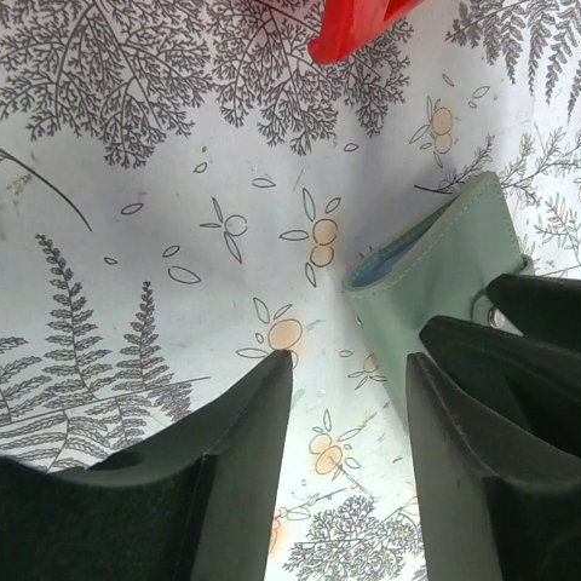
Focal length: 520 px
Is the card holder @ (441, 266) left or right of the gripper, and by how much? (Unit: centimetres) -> right 3.1 cm
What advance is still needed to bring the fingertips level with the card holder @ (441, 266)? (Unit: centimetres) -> 4.4 cm
